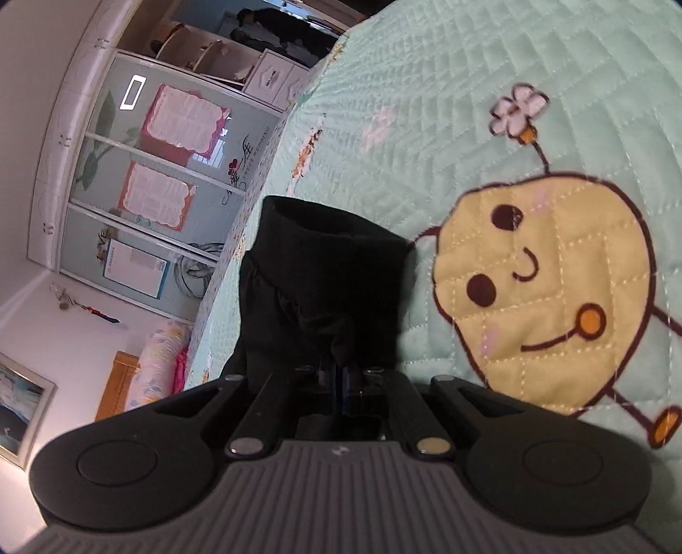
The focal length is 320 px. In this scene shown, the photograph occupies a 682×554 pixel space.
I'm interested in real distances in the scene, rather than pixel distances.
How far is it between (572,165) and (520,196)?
23mm

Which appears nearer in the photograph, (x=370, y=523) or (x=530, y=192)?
(x=370, y=523)

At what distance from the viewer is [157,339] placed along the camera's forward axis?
5.505 feet

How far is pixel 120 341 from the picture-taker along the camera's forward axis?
2.07 m

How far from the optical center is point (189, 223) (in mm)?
2328

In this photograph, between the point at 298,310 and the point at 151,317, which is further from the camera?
the point at 151,317

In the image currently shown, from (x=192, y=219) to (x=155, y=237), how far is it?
36.7 cm

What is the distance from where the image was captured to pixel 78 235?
2052 mm

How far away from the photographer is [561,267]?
0.254 feet

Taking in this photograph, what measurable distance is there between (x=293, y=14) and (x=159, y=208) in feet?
6.18

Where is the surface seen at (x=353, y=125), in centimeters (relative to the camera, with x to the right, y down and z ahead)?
(1.0, -16.5, 31.0)

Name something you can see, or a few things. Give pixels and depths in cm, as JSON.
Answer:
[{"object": "bedspread", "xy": [469, 85], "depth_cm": 14.0}, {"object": "ribbed cuff", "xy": [333, 264], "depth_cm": 12.6}]

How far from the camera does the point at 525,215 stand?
0.09m

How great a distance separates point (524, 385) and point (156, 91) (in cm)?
259.8

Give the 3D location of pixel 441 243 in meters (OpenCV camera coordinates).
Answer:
(0.042, -0.016, 0.133)

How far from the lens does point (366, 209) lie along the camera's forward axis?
21.8cm

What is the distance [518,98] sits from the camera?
105 millimetres
